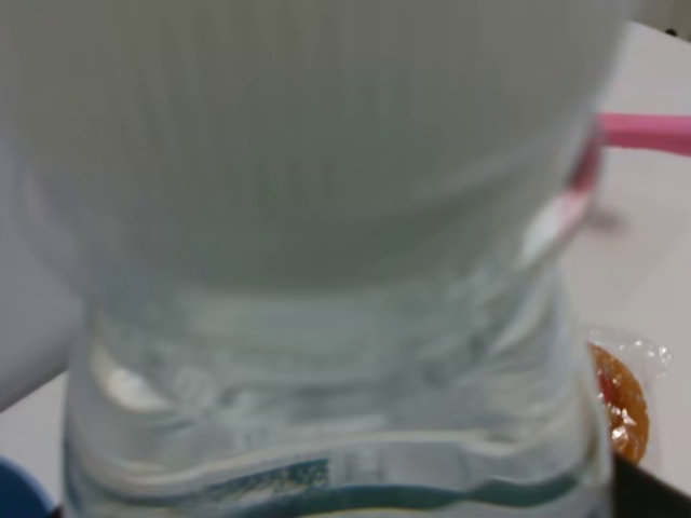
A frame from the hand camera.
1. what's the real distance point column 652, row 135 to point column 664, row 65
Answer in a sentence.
That's roughly 24.0 cm.
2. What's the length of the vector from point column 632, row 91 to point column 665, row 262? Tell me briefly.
~20.5 cm
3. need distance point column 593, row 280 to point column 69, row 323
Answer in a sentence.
That's roughly 29.3 cm.
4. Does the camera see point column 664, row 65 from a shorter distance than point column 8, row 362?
nope
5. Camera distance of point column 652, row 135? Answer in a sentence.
It's roughly 38.6 cm from the lens.
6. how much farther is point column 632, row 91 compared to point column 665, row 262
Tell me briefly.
14.3 cm farther.
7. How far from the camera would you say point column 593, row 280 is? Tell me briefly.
Depth: 38.9 cm.
